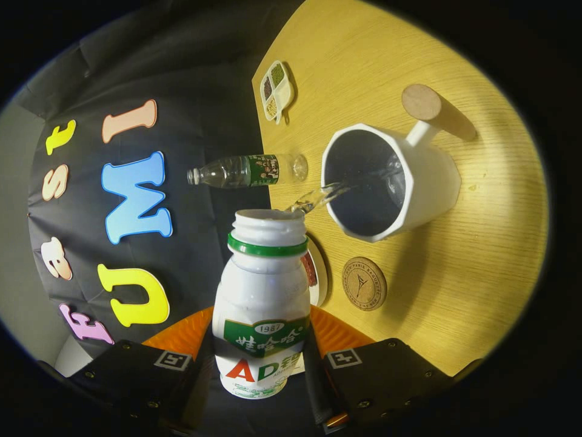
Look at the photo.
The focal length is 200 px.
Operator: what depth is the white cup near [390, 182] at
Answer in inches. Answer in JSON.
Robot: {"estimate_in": 6.6}
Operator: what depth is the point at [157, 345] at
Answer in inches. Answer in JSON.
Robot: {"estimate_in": 2.5}
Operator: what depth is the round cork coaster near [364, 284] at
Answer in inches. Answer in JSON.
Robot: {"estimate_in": 9.8}
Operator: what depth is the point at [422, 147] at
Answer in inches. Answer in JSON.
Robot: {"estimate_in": 3.6}
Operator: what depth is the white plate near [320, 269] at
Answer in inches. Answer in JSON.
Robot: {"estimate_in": 13.0}
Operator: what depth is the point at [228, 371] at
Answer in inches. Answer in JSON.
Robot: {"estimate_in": 3.6}
